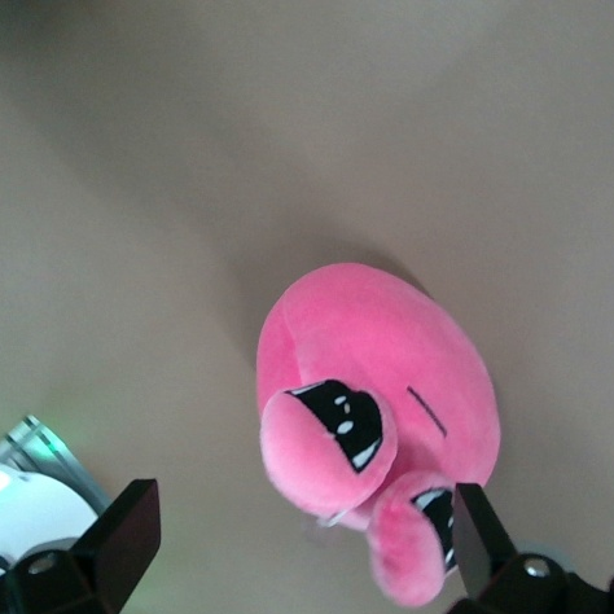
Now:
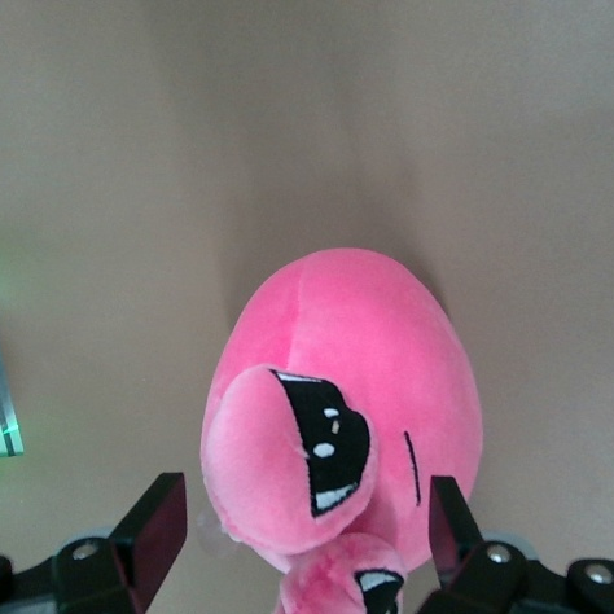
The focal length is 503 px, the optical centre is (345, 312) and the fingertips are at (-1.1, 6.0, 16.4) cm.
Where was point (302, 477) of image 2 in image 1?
[336, 451]
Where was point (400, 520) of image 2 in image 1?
[436, 451]
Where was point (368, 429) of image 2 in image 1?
[373, 399]
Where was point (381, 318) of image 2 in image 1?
[353, 314]
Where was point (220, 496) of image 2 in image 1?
[289, 490]
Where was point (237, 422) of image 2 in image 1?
[276, 436]
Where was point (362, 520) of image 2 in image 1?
[405, 464]
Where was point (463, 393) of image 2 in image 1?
[444, 338]
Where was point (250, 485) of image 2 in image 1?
[303, 472]
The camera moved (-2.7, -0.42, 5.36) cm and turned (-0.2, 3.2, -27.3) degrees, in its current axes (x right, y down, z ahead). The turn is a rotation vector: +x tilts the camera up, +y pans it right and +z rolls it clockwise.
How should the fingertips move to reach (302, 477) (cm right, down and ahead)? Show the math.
Match in image 1: (336, 451)
Lens distortion: small
With the camera's turn undone = (336, 451) rotated by (0.2, -3.2, 27.3) degrees = (246, 424)
Shift in x = 246 − 302 = -56 px
Pixels from centre = 246 − 345 = -99 px
Depth = (focal length × move right − pixels from centre × move ahead) ÷ shift = (503 × (-2.7) − (-99) × 5.36) ÷ (-56) = (-1358.1 − (-530.64)) ÷ (-56) = -827.46 ÷ (-56) = 14.8 cm
Right of the camera = (x − centre x) × depth ÷ focal length = (302 − 345) × 14.8 ÷ 503 = -1.3 cm
Down from the camera = (y − centre y) × depth ÷ focal length = (477 − 312) × 14.8 ÷ 503 = 4.9 cm
Offset = (right, down, depth) − fingertips = (-1.3, 4.9, 14.8) − (-1.1, 6.0, 16.4) = (-0.2, -1.1, -1.6) cm
Would the fingertips close on that exact spot? maybe
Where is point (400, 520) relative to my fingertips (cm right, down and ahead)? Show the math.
Match in image 1: (436, 451)
Lens distortion: small
With the camera's turn undone = (436, 451) rotated by (0.2, -3.2, 27.3) degrees = (335, 468)
Shift in x = 335 − 400 = -65 px
Pixels from centre = 335 − 345 = -10 px
Depth = (focal length × move right − pixels from centre × move ahead) ÷ shift = (503 × (-2.7) − (-10) × 5.36) ÷ (-65) = (-1358.1 − (-53.6)) ÷ (-65) = -1304.5 ÷ (-65) = 20.1 cm
Right of the camera = (x − centre x) × depth ÷ focal length = (400 − 345) × 20.1 ÷ 503 = 2.2 cm
Down from the camera = (y − centre y) × depth ÷ focal length = (520 − 312) × 20.1 ÷ 503 = 8.3 cm
Offset = (right, down, depth) − fingertips = (2.2, 8.3, 20.1) − (-1.1, 6.0, 16.4) = (3.3, 2.3, 3.7) cm
Would the fingertips close on that exact spot? no
